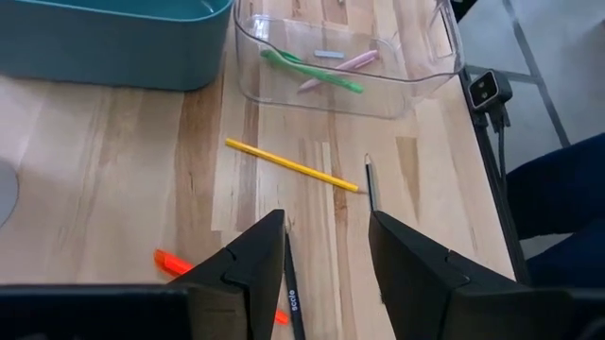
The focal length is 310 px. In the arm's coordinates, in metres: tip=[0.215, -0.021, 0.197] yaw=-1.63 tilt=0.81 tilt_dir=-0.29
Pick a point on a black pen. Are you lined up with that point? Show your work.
Black pen: pixel (290, 277)
Going straight down, the gripper lands at: (265, 282)
Offset right in the image ~ 0.025 m
Offset up in the image ~ 0.004 m
Image right, in the arm's axes = (cos(yaw), sin(yaw)) = (cos(-1.63), sin(-1.63)) = (-0.059, -0.998)
Image up, in the arm's axes = (-sin(yaw), cos(yaw)) = (0.998, -0.059)
Move = offset right * image right + offset up * image up = 0.025 * (-0.059, -0.998) + 0.004 * (0.998, -0.059) = (0.003, -0.025) m
Goal = tip + move = (0.215, -0.021) + (0.003, -0.025) = (0.218, -0.046) m
Length of the move = sqrt(0.003**2 + (-0.025)**2) = 0.025 m
Lined up (within 0.02 m)? 0.025 >= 0.02, so no
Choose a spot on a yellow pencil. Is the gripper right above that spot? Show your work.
Yellow pencil: pixel (232, 143)
Going straight down, the gripper lands at: (265, 282)
Offset right in the image ~ -0.046 m
Offset up in the image ~ 0.147 m
Image right, in the arm's axes = (cos(yaw), sin(yaw)) = (cos(-1.63), sin(-1.63)) = (-0.059, -0.998)
Image up, in the arm's axes = (-sin(yaw), cos(yaw)) = (0.998, -0.059)
Move = offset right * image right + offset up * image up = -0.046 * (-0.059, -0.998) + 0.147 * (0.998, -0.059) = (0.149, 0.037) m
Goal = tip + move = (0.215, -0.021) + (0.149, 0.037) = (0.364, 0.016) m
Length of the move = sqrt(0.149**2 + 0.037**2) = 0.154 m
Lined up (within 0.02 m)? 0.154 >= 0.02, so no
